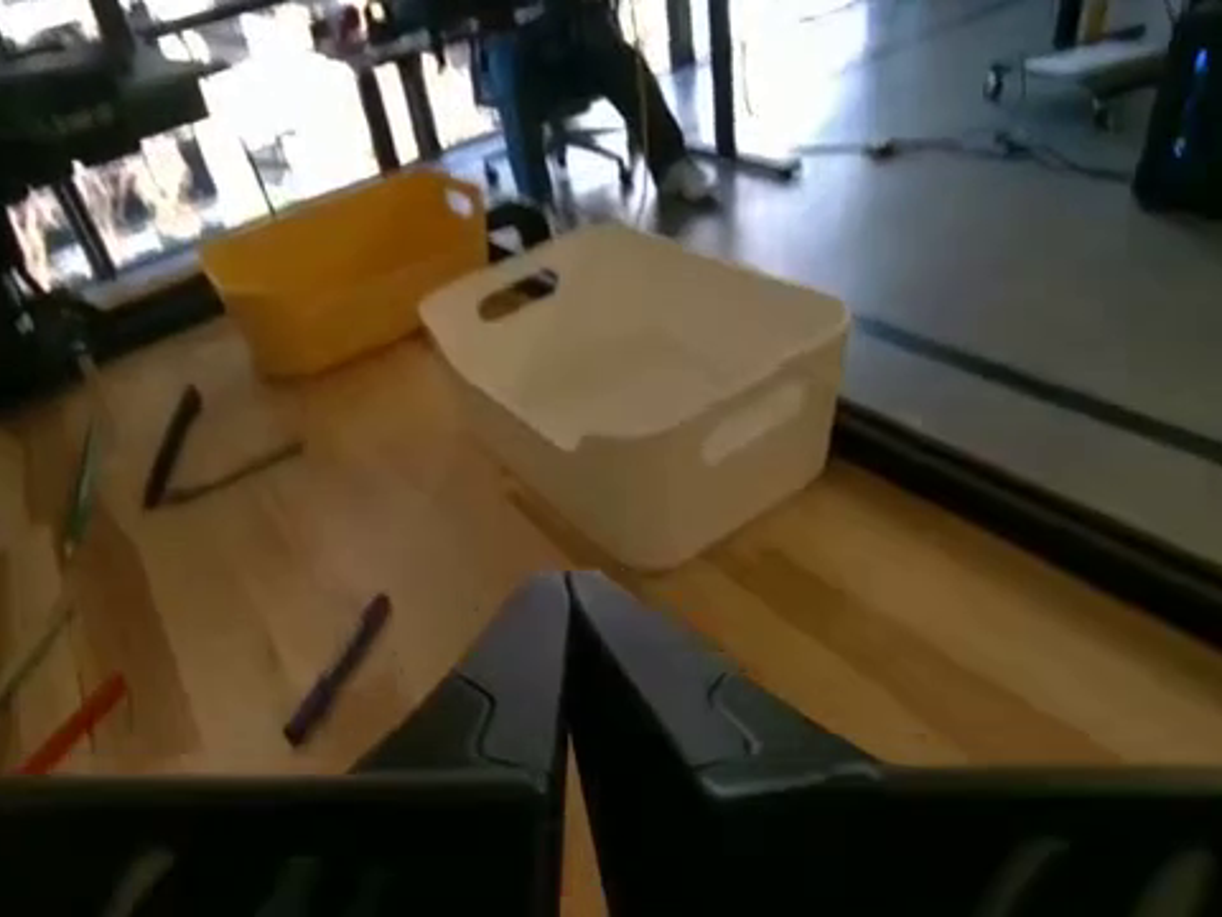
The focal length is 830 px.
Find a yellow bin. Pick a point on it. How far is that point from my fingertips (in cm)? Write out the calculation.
Where the fingertips would meet: at (575, 602), depth ≈ 10.9 cm
Yellow bin: at (316, 255), depth ≈ 66.3 cm
Ahead = object depth − fingertip depth = 66.3 − 10.9 = 55.4 cm
Right of the fingertips ≈ -15.4 cm
Down from the fingertips ≈ -18.3 cm
Straight-line distance = √(ahead² + right² + down²) = √(55.4² + (-15.4)² + (-18.3)²) = 60.3 cm
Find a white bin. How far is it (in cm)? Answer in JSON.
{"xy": [650, 380], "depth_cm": 48.5}
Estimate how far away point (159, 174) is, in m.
3.424
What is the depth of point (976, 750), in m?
0.271
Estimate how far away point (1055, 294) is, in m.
2.040
